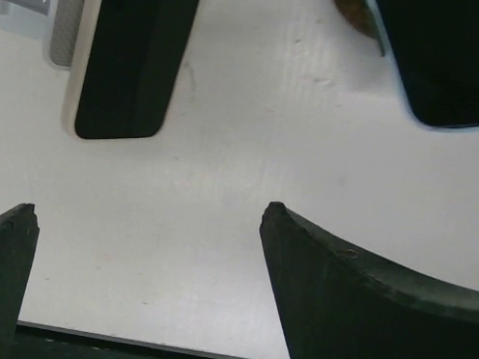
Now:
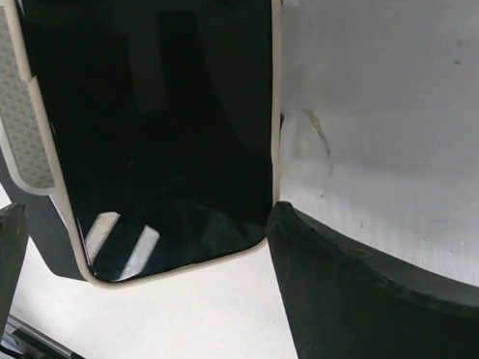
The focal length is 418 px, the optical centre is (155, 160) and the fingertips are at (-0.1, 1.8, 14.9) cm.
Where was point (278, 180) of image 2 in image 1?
[173, 97]
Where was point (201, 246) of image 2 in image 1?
[129, 128]
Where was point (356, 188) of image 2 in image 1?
[201, 109]
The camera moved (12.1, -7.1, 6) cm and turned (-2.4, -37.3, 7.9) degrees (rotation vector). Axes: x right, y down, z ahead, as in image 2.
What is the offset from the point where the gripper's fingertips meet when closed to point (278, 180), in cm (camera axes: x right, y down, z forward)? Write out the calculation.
In image 1: (173, 97)
Lens distortion: small
With the camera's turn undone = (173, 97) rotated by (2.4, 37.3, -7.9) degrees = (488, 32)
Parallax in x = 488 - 278 = 210 px
Pixels from centre = 488 - 155 = 333 px
Depth = (focal length * move right - pixels from centre * move ahead) / parallax = (418 * 12.1 - 333 * 6) / 210 = (5057.8 - 1998) / 210 = 3059.8 / 210 = 14.6 cm
Right of the camera = (x - centre x) * depth / focal length = (278 - 155) * 14.6 / 418 = 4.3 cm
Down from the camera = (y - centre y) * depth / focal length = (180 - 160) * 14.6 / 418 = 0.7 cm
From the fingertips = (right, down, depth) - fingertips = (4.3, 0.7, 14.6) - (-0.1, 1.8, 14.9) = (4.4, -1.1, -0.3) cm
Between the fingers? maybe
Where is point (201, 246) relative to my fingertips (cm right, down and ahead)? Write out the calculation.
In image 1: (129, 128)
Lens distortion: small
With the camera's turn undone = (129, 128) rotated by (2.4, 37.3, -7.9) degrees = (427, 84)
Parallax in x = 427 - 201 = 226 px
Pixels from centre = 427 - 155 = 272 px
Depth = (focal length * move right - pixels from centre * move ahead) / parallax = (418 * 12.1 - 272 * 6) / 226 = (5057.8 - 1632) / 226 = 3425.8 / 226 = 15.2 cm
Right of the camera = (x - centre x) * depth / focal length = (201 - 155) * 15.2 / 418 = 1.7 cm
Down from the camera = (y - centre y) * depth / focal length = (246 - 160) * 15.2 / 418 = 3.1 cm
From the fingertips = (right, down, depth) - fingertips = (1.7, 3.1, 15.2) - (-0.1, 1.8, 14.9) = (1.8, 1.3, 0.3) cm
Between the fingers? maybe
